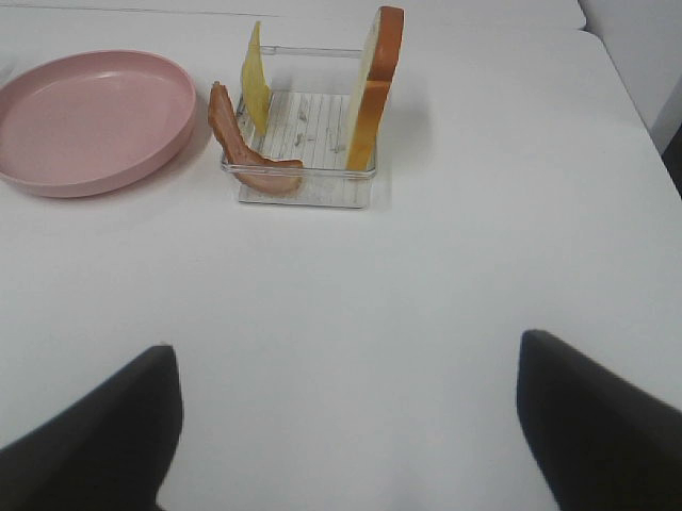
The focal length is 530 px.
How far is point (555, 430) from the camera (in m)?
0.102
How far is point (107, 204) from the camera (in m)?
0.481
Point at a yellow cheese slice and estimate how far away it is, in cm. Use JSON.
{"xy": [254, 87], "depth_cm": 52.4}
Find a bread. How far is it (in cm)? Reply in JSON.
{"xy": [385, 37], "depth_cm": 42.6}
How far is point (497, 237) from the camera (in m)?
0.460
